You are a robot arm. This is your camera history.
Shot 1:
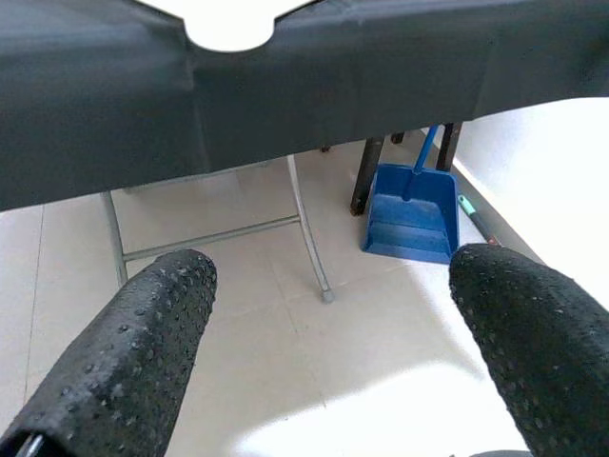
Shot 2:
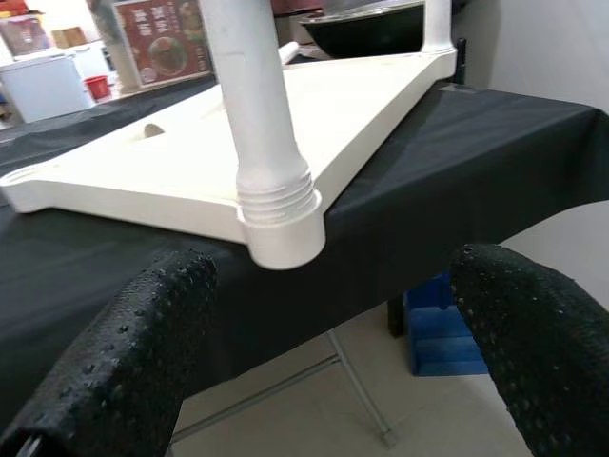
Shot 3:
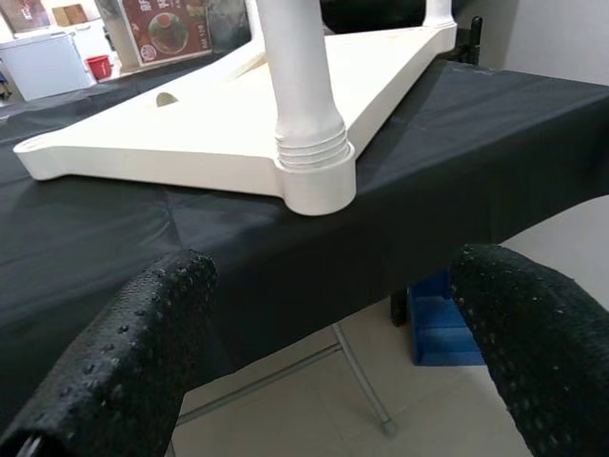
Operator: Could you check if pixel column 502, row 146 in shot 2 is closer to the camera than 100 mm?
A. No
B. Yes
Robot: A. No
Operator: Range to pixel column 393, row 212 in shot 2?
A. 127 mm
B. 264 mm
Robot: B. 264 mm
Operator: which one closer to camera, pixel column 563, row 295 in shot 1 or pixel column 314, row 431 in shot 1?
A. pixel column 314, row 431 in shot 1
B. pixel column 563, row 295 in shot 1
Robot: B. pixel column 563, row 295 in shot 1
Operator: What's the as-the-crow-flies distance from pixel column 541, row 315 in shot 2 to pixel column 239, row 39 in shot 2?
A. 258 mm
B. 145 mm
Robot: B. 145 mm
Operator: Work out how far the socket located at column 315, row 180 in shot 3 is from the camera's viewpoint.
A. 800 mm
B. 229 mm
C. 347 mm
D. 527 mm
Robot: B. 229 mm
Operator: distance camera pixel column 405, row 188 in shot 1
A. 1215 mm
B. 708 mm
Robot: A. 1215 mm
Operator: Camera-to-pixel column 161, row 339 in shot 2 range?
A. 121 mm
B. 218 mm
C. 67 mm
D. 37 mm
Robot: C. 67 mm
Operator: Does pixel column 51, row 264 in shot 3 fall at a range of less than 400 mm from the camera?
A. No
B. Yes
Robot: B. Yes
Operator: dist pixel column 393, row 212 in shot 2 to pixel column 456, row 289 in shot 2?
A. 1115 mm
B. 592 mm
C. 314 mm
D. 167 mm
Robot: D. 167 mm
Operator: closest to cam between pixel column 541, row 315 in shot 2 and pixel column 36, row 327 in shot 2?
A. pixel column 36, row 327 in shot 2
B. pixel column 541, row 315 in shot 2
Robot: B. pixel column 541, row 315 in shot 2
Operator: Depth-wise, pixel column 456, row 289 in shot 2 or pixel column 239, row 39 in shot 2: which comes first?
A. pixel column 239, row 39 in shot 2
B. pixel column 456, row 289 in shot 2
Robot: B. pixel column 456, row 289 in shot 2
